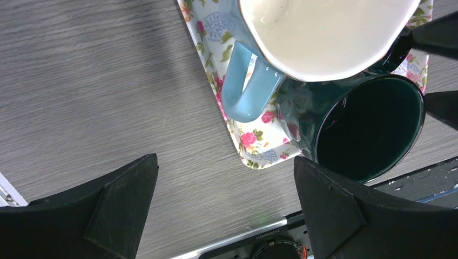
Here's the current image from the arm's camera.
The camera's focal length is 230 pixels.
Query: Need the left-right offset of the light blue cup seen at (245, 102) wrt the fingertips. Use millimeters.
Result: 11 mm right
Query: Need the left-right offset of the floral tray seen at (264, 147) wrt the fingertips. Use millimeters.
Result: 42 mm right
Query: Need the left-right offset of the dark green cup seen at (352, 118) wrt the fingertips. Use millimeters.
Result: 120 mm right
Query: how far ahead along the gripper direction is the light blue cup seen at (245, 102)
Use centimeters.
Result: 0.8 cm
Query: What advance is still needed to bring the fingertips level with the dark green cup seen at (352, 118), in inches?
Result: 2.7 in
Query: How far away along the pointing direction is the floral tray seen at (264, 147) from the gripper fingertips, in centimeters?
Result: 6.9 cm
